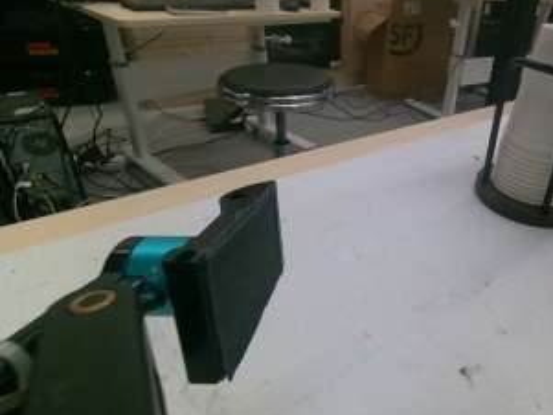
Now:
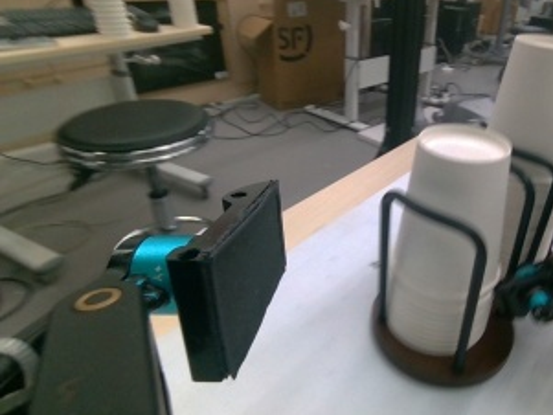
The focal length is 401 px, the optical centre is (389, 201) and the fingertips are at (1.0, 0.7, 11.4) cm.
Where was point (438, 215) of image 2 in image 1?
[550, 68]
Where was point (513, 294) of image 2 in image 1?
out of view
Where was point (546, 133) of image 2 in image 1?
out of view
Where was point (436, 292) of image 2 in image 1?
[536, 147]
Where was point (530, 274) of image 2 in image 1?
out of view
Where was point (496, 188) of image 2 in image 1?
out of view
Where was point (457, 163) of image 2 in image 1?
out of view
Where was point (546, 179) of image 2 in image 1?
out of view
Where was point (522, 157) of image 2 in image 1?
out of view
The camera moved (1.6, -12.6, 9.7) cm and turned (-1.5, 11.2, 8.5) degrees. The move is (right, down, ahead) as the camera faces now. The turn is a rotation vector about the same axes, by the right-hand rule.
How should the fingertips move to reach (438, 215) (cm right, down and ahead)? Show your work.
Match in image 1: (550, 68)
Lens distortion: small
Corrected for the turn = (550, 68) rotated by (1.5, -11.2, -8.5) degrees = (445, 48)
Shift in y = 48 − 215 = -167 px
Pixels from centre = 48 − 201 = -153 px
Depth = (focal length × move down − pixels from centre × move ahead) ÷ shift = (401 × (-12.6) − (-153) × 9.7) ÷ (-167) = (-5052.6 − (-1484.1)) ÷ (-167) = -3568.5 ÷ (-167) = 21.4 cm
Right of the camera = (x − centre x) × depth ÷ focal length = (438 − 389) × 21.4 ÷ 401 = 2.6 cm
Down from the camera = (y − centre y) × depth ÷ focal length = (215 − 201) × 21.4 ÷ 401 = 0.7 cm
From the fingertips = (right, down, depth) − fingertips = (2.6, 0.7, 21.4) − (1.0, 0.7, 11.4) = (1.6, 0.0, 10.0) cm
If I closed now, would that point be between the fingertips? no
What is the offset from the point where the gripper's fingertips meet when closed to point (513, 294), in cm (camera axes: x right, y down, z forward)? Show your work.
Match in image 1: out of view, so can't triangulate
Depth by eye ≈ 26.8 cm
Right of the camera = (x − centre x) × depth ÷ focal length = (513 − 389) × 26.8 ÷ 401 = 8.3 cm
Down from the camera = (y − centre y) × depth ÷ focal length = (294 − 201) × 26.8 ÷ 401 = 6.2 cm
From the fingertips = (right, down, depth) − fingertips = (8.3, 6.2, 26.8) − (1.0, 0.7, 11.4) = (7.3, 5.5, 15.4) cm
If I closed now, would that point be between the fingertips? no
